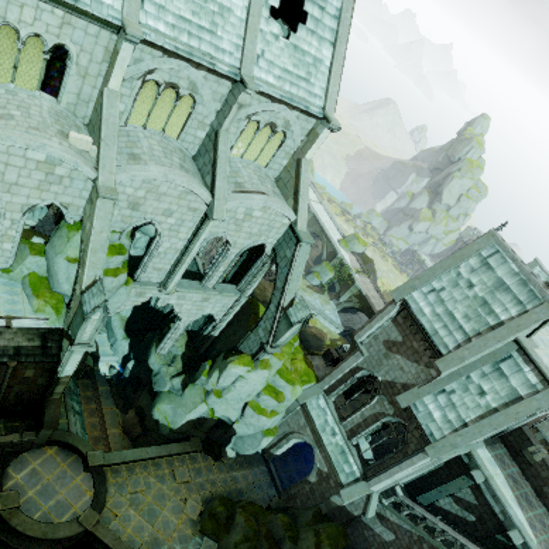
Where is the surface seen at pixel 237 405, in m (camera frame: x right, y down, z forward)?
(-2.51, 8.85, 29.32)

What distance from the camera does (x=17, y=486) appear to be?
2262cm

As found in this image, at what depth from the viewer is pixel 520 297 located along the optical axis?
79.0 ft

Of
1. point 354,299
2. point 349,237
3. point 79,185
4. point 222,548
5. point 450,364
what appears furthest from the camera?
point 349,237

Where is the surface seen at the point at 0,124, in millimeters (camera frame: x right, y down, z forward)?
(-10320, -5554, 16743)

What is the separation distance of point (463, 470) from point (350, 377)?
8277 millimetres

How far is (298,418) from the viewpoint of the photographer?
3136cm

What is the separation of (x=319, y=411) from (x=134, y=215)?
17.8 meters

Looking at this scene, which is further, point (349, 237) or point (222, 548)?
point (349, 237)

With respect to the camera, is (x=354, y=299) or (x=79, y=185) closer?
(x=79, y=185)

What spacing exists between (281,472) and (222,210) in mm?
21113

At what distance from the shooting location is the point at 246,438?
30733 millimetres

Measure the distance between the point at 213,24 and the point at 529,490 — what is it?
3024 centimetres

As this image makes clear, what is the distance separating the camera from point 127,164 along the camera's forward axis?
20.2m

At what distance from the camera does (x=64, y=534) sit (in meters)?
21.6

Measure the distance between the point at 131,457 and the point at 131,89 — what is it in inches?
818

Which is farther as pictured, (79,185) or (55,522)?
(55,522)

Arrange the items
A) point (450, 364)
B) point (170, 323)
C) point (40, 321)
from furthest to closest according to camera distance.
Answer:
point (170, 323) → point (450, 364) → point (40, 321)

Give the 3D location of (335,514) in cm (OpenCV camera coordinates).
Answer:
(396, 1593, 2889)

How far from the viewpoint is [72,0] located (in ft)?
56.1

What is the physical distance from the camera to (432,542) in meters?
24.5

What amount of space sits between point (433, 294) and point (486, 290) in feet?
8.41

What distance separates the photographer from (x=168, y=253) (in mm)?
24771
